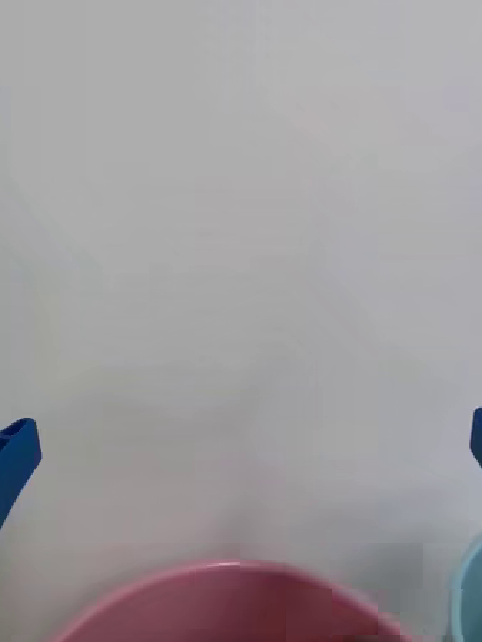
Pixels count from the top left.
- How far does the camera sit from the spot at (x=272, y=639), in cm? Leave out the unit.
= 25.1
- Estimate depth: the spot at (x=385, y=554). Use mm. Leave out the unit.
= 302
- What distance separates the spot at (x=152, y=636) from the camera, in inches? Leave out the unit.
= 9.4
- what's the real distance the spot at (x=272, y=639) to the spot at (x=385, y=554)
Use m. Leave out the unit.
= 0.082
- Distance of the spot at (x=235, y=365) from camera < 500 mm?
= Yes.
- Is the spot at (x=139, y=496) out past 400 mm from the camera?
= No.
